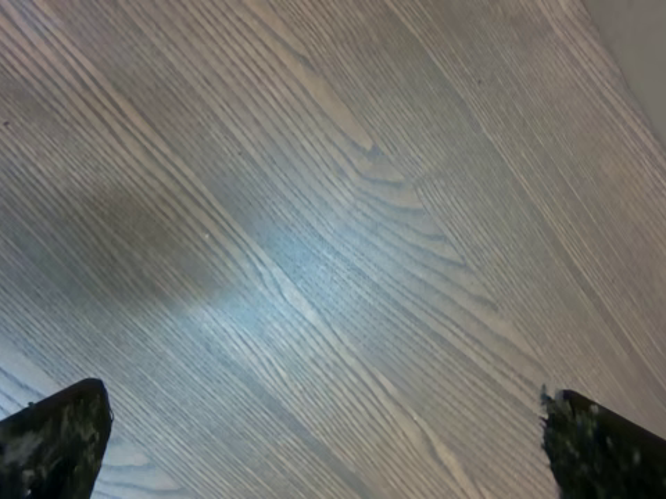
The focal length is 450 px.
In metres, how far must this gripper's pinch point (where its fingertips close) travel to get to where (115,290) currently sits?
0.259

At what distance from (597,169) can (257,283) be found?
34.6 centimetres

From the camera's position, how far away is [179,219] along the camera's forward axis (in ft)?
1.044

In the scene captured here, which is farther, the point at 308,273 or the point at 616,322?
the point at 616,322

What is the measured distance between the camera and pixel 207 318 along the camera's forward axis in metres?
0.328

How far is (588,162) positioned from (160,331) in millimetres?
413

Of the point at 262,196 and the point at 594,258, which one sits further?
the point at 594,258

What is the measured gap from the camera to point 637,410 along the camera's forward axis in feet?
1.552

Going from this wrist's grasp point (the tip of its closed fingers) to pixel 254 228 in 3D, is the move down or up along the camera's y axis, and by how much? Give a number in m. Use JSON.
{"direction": "up", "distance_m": 0.050}

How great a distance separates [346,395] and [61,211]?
0.813 ft

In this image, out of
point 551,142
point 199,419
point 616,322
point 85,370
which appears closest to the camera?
point 85,370

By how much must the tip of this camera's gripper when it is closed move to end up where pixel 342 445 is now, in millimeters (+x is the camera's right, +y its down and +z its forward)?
(8, 126, 272)

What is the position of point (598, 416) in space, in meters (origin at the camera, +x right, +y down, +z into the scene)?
(0.047, 0.030, 0.079)

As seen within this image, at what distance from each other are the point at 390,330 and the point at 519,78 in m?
0.254

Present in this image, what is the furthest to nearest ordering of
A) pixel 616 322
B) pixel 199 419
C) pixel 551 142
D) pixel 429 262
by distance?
pixel 616 322
pixel 551 142
pixel 429 262
pixel 199 419

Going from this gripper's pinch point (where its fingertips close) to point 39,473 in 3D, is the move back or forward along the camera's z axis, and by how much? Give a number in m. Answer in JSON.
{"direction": "back", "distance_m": 0.019}

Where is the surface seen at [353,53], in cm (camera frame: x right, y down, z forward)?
(1.6, -15.4, 35.3)

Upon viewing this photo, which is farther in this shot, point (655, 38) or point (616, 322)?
point (616, 322)

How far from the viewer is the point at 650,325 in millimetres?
472

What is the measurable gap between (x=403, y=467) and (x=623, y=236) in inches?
12.47

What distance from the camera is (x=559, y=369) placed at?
0.435 metres

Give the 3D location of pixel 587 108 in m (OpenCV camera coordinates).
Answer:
(0.245, -0.136, 0.430)

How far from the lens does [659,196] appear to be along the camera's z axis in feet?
1.530

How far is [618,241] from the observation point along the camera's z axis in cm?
45.1

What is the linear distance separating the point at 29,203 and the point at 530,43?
16.62 inches

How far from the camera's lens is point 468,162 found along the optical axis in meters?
0.391

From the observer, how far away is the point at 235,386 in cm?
33.7
